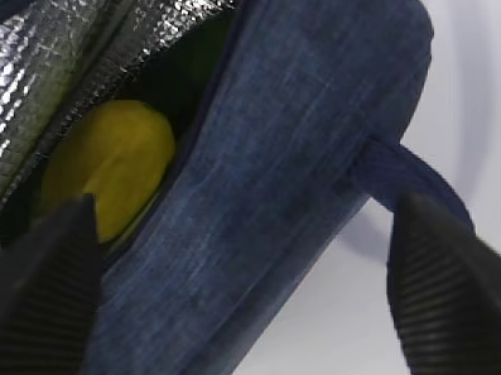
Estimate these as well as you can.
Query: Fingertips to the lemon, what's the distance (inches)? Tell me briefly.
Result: I estimate 4.6 inches.
